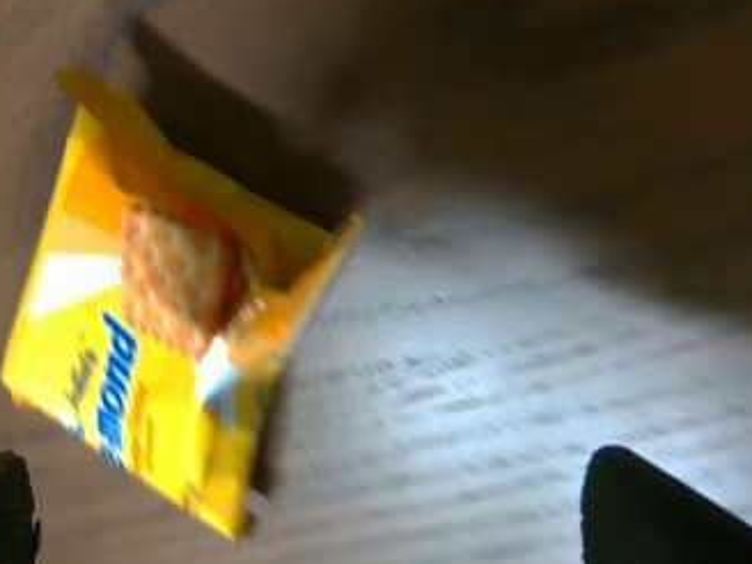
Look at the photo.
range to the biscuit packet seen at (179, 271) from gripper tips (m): 0.04
